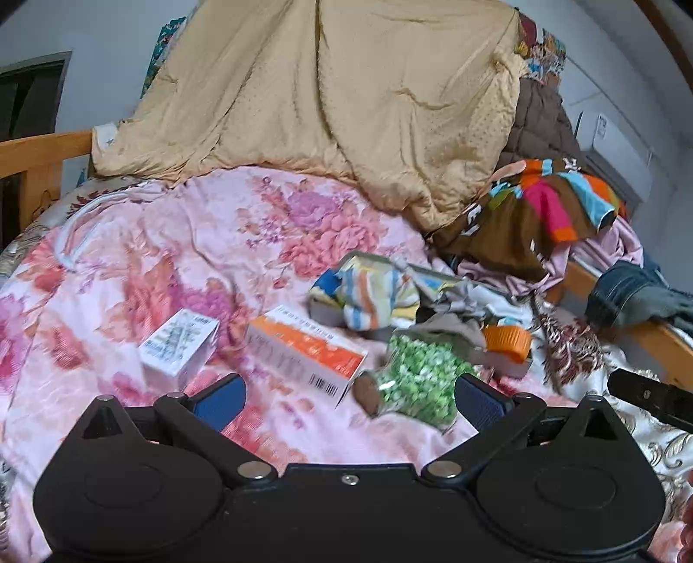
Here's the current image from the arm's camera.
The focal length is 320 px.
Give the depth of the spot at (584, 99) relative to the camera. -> Around 119.6 centimeters.
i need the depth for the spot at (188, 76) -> Around 77.3 centimeters.
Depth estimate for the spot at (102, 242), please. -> Around 26.4 centimeters.
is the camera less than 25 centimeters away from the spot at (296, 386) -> No.
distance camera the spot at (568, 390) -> Around 40.5 centimeters.
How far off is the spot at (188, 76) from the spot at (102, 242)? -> Around 88.4 centimeters.
